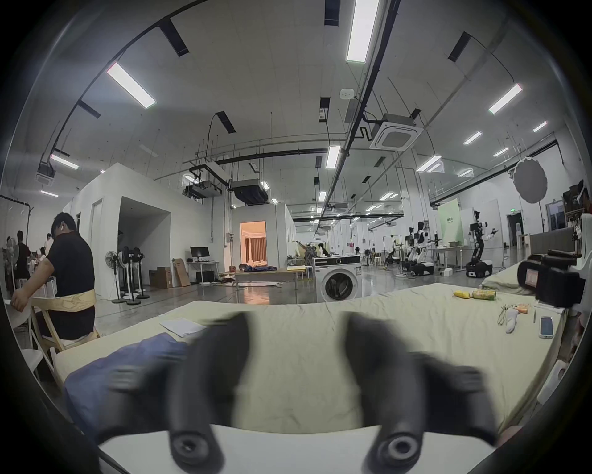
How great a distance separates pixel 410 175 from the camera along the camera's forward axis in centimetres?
643.3

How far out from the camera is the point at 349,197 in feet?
31.179

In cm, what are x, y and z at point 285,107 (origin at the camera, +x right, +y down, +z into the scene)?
(-33.2, -407.4, 451.9)

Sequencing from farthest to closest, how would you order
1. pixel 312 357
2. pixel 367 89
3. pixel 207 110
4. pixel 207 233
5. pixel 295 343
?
pixel 207 233, pixel 207 110, pixel 367 89, pixel 295 343, pixel 312 357

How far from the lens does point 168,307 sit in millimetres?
2508

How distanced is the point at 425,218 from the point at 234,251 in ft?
27.101

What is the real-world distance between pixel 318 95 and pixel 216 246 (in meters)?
6.394

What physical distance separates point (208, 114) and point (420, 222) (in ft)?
24.280

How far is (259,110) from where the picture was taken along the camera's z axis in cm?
452.4

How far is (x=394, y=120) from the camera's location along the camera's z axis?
2730mm

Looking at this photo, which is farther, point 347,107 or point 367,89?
point 347,107

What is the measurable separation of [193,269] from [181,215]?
1.950 meters

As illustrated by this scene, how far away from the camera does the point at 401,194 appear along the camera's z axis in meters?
6.833

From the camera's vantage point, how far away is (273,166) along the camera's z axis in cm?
812.5

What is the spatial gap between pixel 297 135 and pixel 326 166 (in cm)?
216.1

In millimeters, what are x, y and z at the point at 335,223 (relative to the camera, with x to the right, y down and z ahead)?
(1936, -677, 8571)

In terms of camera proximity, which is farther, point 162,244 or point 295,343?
point 162,244

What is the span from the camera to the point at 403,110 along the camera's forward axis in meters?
4.149

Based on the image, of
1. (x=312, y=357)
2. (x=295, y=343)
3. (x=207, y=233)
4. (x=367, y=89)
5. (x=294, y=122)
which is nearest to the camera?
(x=312, y=357)

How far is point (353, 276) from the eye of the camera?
2.082 m

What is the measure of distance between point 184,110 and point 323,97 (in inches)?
170.66

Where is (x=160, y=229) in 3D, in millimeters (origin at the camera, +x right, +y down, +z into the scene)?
(-4373, -257, 4519)

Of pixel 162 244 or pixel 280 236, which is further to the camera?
pixel 280 236
